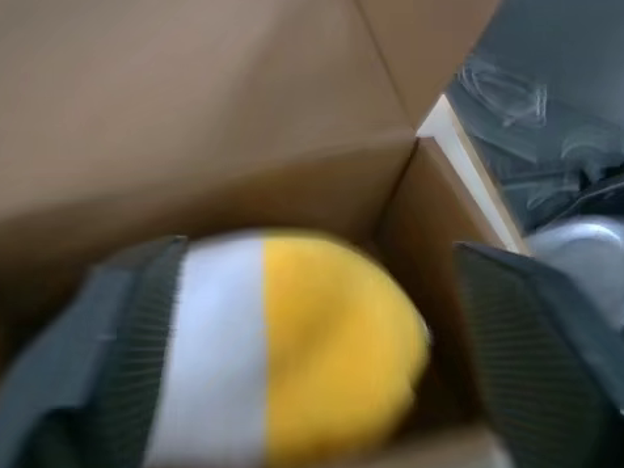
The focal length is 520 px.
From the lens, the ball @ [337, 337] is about 15.4 centimetres away.
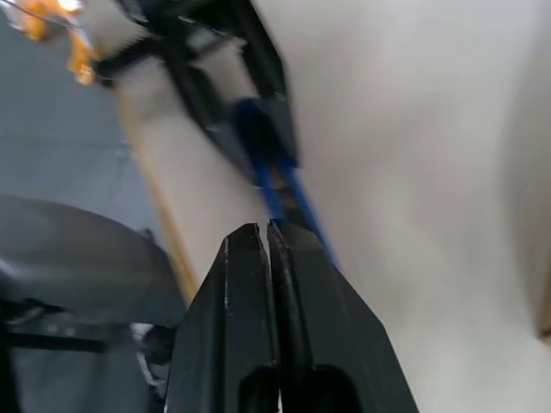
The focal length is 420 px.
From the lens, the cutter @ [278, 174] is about 15.9 centimetres away.
